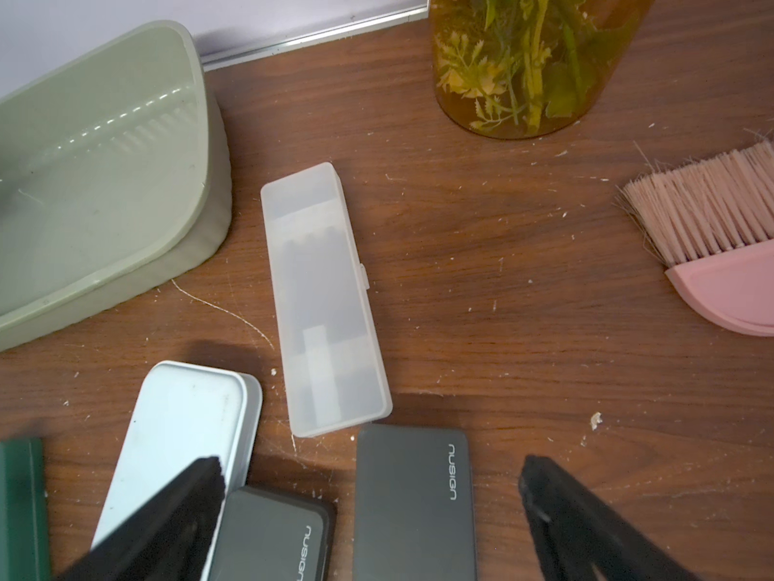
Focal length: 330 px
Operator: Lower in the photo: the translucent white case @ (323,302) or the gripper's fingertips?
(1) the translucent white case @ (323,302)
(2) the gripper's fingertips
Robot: (2) the gripper's fingertips
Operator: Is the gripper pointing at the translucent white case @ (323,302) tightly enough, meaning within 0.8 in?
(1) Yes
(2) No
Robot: (2) No
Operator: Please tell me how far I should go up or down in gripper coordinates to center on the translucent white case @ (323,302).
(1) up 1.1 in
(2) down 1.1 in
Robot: (2) down 1.1 in
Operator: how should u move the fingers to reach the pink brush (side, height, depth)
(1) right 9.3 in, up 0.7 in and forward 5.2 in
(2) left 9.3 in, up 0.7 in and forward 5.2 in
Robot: (1) right 9.3 in, up 0.7 in and forward 5.2 in
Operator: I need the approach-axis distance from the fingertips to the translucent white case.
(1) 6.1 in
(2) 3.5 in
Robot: (1) 6.1 in
